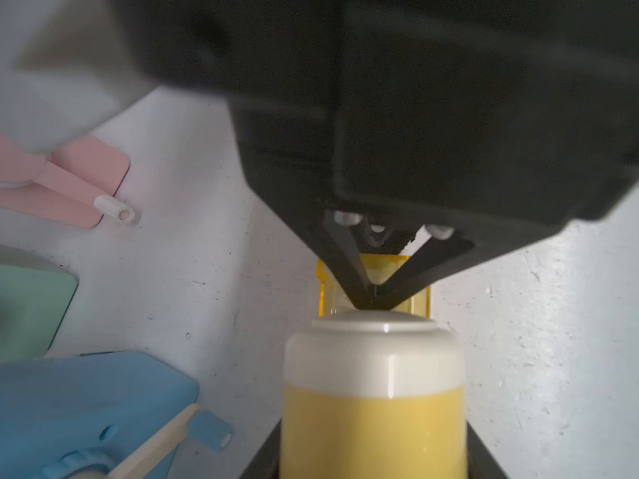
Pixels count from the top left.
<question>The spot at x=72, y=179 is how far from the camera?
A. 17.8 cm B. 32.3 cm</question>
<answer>A</answer>
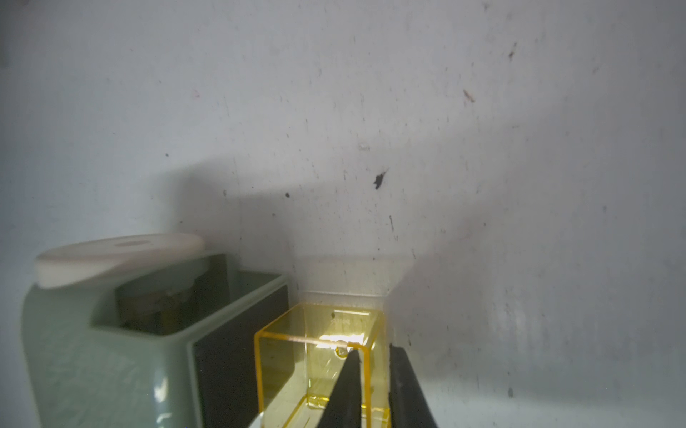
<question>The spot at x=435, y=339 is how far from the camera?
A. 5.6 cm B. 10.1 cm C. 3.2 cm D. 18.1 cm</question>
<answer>B</answer>
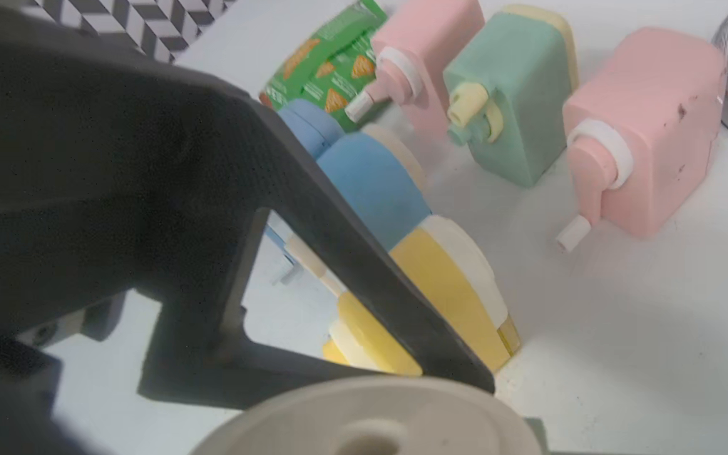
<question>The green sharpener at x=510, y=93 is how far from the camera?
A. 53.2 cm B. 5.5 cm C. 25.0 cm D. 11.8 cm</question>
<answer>C</answer>
